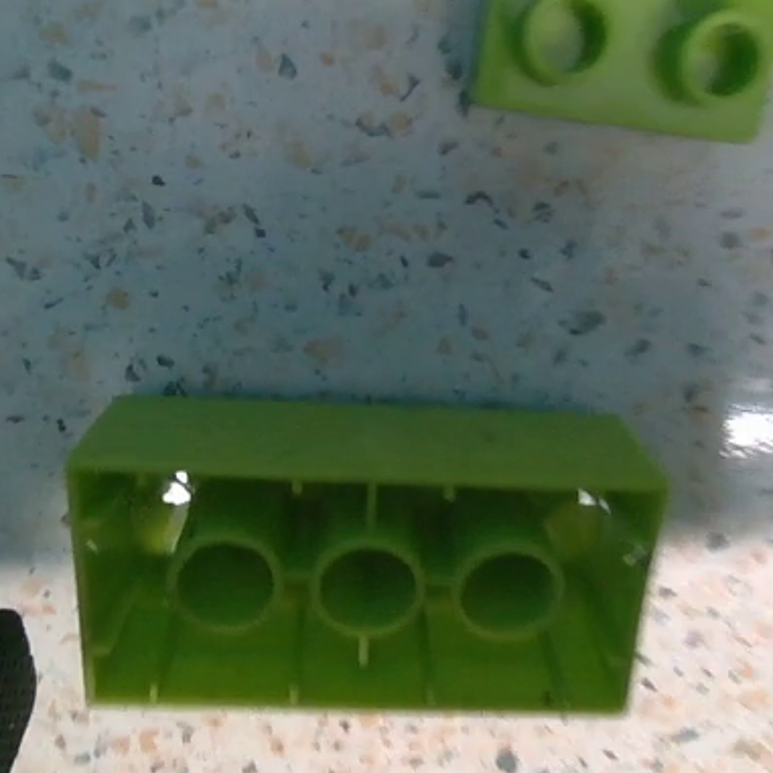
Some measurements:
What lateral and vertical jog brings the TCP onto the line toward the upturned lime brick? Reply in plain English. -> Move the gripper 0.005 m to the left and 0.009 m up.
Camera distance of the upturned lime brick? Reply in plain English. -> Somewhere near 0.095 m.
